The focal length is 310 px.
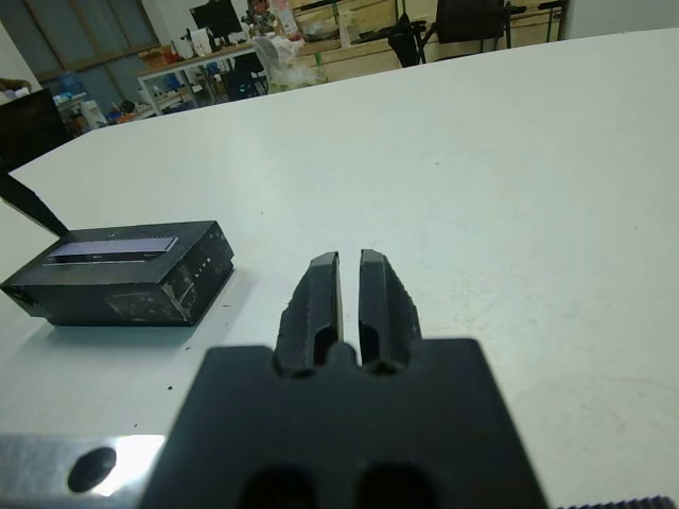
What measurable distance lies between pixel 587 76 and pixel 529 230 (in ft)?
0.973

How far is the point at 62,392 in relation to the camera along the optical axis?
14.7cm

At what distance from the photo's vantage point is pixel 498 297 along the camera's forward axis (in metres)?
0.139

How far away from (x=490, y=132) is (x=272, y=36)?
280.0 centimetres

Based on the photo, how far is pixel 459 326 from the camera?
0.132 metres

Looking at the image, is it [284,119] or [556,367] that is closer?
[556,367]

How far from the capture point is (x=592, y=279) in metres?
0.136

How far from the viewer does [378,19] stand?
2.283m

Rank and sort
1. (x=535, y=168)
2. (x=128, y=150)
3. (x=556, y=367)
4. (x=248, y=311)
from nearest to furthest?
(x=556, y=367) → (x=248, y=311) → (x=535, y=168) → (x=128, y=150)

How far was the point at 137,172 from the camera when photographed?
1.332 ft

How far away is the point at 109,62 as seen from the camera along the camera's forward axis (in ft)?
11.742

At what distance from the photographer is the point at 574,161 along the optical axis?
0.689 feet

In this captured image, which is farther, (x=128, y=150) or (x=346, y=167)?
(x=128, y=150)

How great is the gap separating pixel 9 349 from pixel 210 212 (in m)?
0.155

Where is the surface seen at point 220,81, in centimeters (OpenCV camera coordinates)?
(-146.7, -214.4, 352.0)

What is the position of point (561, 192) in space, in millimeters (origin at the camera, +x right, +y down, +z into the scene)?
(126, -48, 188)

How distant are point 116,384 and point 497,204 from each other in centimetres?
22.4

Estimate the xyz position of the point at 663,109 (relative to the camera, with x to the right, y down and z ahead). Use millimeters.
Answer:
(251, -130, 243)

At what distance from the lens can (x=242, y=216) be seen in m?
0.250

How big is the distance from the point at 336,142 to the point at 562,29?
252.1 cm

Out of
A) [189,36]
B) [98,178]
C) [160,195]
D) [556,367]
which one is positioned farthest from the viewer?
[189,36]

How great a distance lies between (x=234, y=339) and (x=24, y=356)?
0.131m

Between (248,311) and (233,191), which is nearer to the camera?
(248,311)
